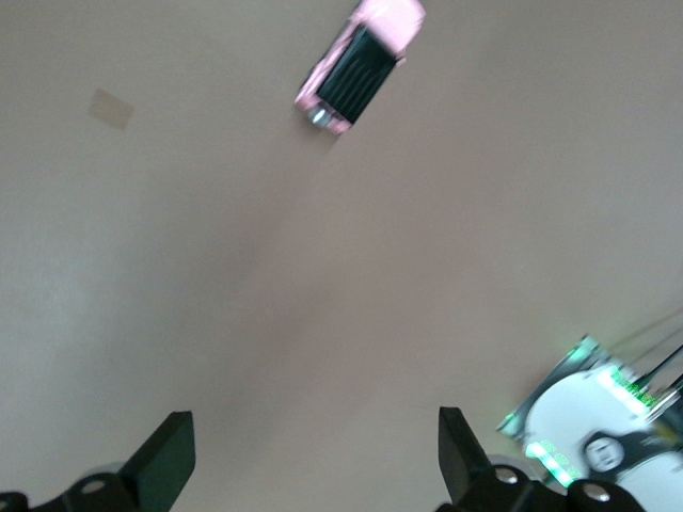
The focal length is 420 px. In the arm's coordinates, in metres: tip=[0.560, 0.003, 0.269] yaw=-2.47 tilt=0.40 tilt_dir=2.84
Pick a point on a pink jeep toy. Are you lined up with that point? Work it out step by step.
Pink jeep toy: at (337, 90)
Going straight down, the gripper lands at: (268, 213)
Gap right in the image ~ 0.067 m
Gap up in the image ~ 0.114 m
Image right, in the arm's axes = (cos(yaw), sin(yaw)) = (cos(-2.47), sin(-2.47)) = (-0.783, -0.622)
Image up, in the arm's axes = (-sin(yaw), cos(yaw)) = (0.622, -0.783)
Move = gap right * image right + gap up * image up = 0.067 * (-0.783, -0.622) + 0.114 * (0.622, -0.783) = (0.018, -0.131) m
Target = tip + move = (0.560, 0.003) + (0.018, -0.131) = (0.578, -0.128) m
Distance to move = sqrt(0.018**2 + (-0.131)**2) = 0.132 m
Lined up (within 0.02 m)? 0.132 >= 0.02, so no
